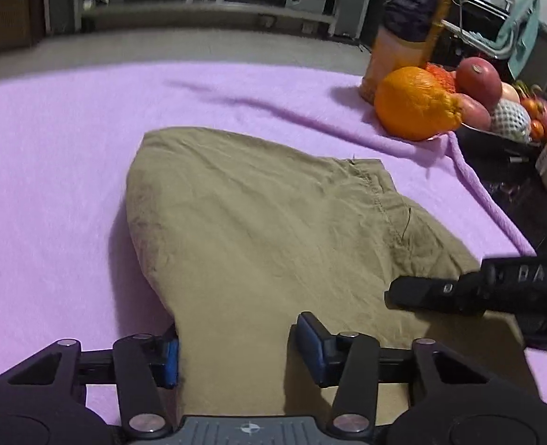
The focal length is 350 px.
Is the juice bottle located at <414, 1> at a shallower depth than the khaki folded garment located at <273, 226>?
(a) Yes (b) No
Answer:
b
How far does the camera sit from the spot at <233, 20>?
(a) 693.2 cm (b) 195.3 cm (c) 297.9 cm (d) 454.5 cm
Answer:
b
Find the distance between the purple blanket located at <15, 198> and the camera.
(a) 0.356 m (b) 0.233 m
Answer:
b
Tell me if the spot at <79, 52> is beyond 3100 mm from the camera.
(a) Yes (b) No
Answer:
b
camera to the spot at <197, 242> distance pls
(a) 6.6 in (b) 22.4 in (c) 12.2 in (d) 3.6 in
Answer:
a
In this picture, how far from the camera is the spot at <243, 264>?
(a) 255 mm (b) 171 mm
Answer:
b
